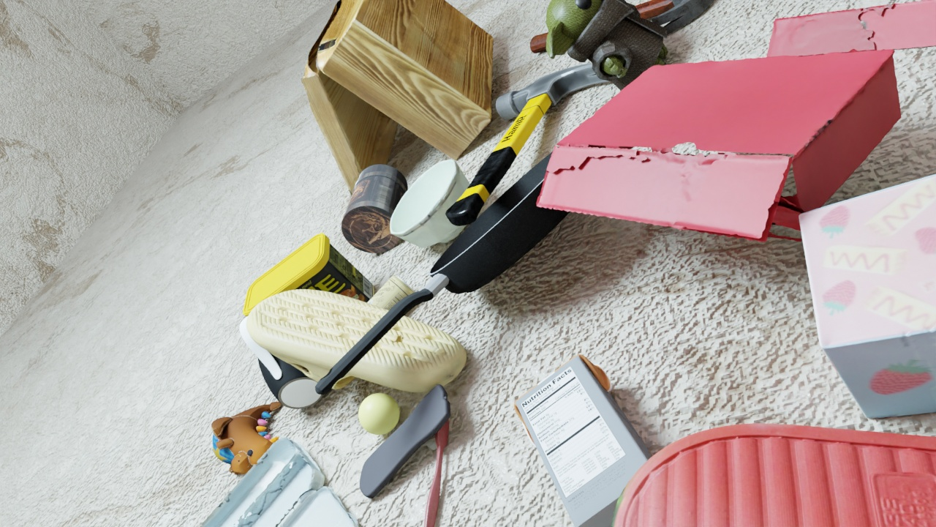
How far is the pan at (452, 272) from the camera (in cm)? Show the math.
Opposite edges: (315, 392), (540, 189)
True size ≈ 29.0 cm
Apparent size = √((540 − 315)² + (392 − 189)²) = 303 px
Focal length ≈ 670 px
Distance = focal length × true size / apparent size = 670 × 29.0 / 303 = 64.1 cm
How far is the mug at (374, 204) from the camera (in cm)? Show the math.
Opposite edges: (374, 164), (374, 253)
True size ≈ 12.6 cm
Apparent size = 253 − 164 = 89 px
Distance = focal length × true size / apparent size = 670 × 12.6 / 89 = 94.9 cm
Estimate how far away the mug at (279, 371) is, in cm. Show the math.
Opposite edges: (239, 325), (319, 400)
True size ≈ 12.5 cm
Apparent size = √((319 − 239)² + (400 − 325)²) = 110 px
Distance = focal length × true size / apparent size = 670 × 12.5 / 110 = 76.1 cm
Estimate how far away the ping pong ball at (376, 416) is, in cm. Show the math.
Opposite edges: (357, 413), (400, 413)
True size ≈ 4.2 cm
Apparent size = 400 − 357 = 43 px
Distance = focal length × true size / apparent size = 670 × 4.2 / 43 = 65.4 cm
